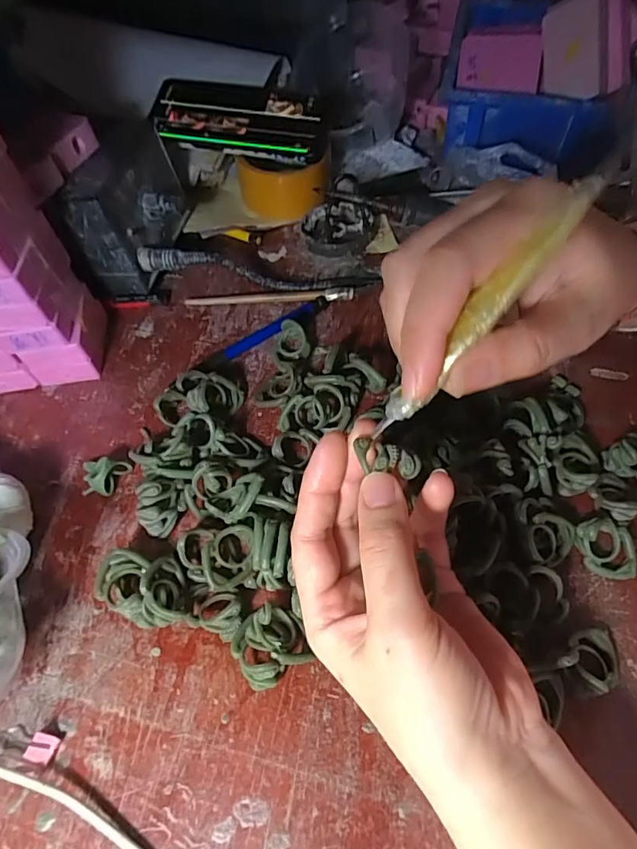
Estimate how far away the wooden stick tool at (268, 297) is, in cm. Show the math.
Edges: (184, 303), (354, 293)
Real span across the line of sight ≈ 14.3 cm
Apparent span = sqrt((354 - 184)^2 + (303 - 293)^2) = 170 px
Focal length ≈ 470 px
Depth = focal length * real span / apparent span = 470 * 14.3 / 170 = 39.5 cm
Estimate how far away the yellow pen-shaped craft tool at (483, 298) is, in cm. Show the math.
Edges: (605, 173), (371, 439)
Real span across the line of sight ≈ 12.8 cm
Apparent span = sqrt((605 - 371)^2 + (439 - 173)^2) = 354 px
Depth = focal length * real span / apparent span = 470 * 12.8 / 354 = 17.0 cm
